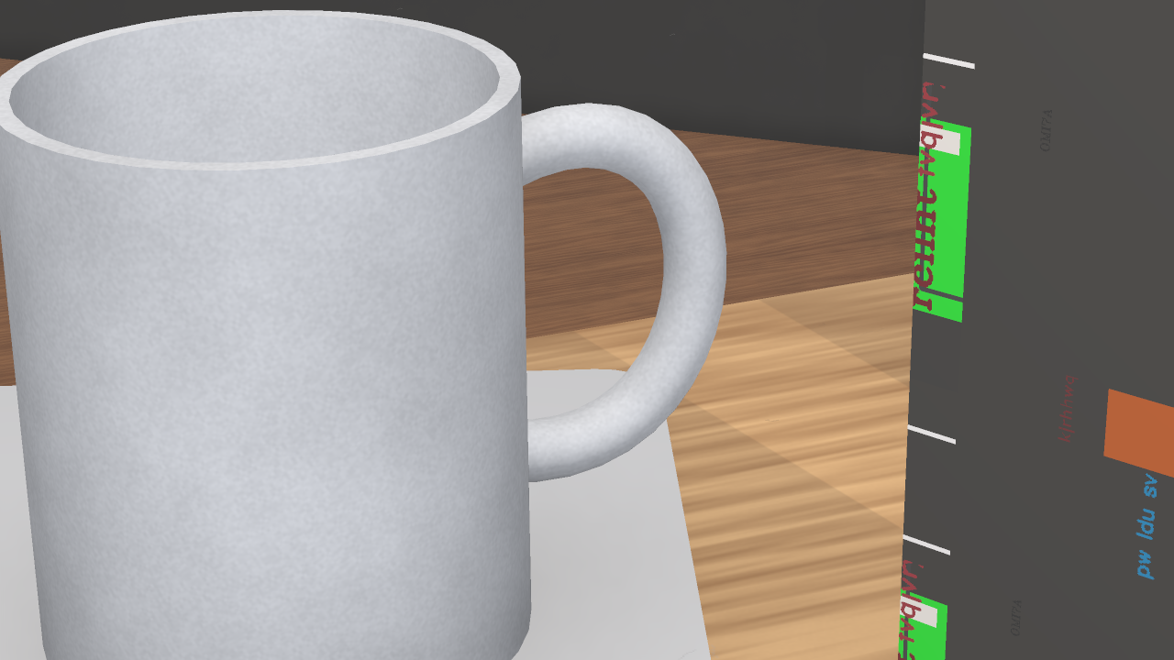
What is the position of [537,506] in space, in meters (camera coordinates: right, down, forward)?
(-0.008, 0.030, 0.445)

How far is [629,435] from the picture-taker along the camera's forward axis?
417mm

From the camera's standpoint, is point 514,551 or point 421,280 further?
point 514,551

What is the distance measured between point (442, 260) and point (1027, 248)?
0.369 feet

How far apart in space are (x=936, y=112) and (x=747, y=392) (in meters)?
0.222

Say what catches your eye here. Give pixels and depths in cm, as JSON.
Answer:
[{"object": "mug", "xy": [305, 333], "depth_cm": 35.1}]

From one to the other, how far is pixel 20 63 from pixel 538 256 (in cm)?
222.0

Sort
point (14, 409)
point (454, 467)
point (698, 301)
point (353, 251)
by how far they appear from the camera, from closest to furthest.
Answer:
point (353, 251), point (454, 467), point (698, 301), point (14, 409)

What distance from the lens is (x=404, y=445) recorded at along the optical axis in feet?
1.195

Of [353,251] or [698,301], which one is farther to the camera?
[698,301]

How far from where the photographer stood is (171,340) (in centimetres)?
35.2

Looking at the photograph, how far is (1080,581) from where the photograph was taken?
0.275m

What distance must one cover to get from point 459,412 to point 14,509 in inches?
4.39

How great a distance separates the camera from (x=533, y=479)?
16.32 inches

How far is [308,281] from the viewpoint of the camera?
0.349 meters

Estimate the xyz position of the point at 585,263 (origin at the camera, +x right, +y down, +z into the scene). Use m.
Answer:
(-0.001, -0.066, 2.586)

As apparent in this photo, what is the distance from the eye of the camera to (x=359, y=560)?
0.367m

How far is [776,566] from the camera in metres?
0.425
